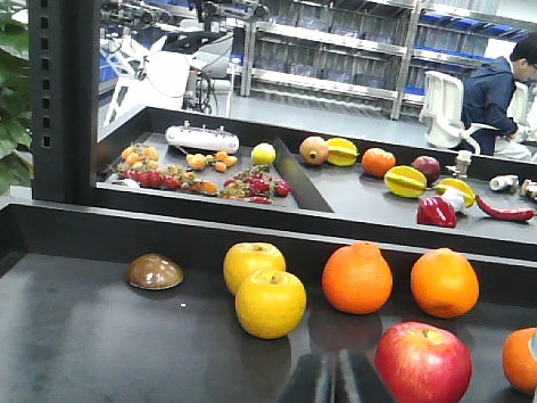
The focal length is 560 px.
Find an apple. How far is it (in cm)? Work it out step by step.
Location: (423, 364)
Endpoints: (387, 330), (457, 400)
Apparent size = √((457 − 387)² + (400 − 330)²) = 99 px
Actual size ≈ 9.6 cm
Depth = focal length × actual size ÷ apparent size = 560 × 9.6 ÷ 99 = 54.3 cm
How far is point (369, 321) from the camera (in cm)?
76.1
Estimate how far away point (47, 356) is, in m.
0.56
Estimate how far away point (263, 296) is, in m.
0.64
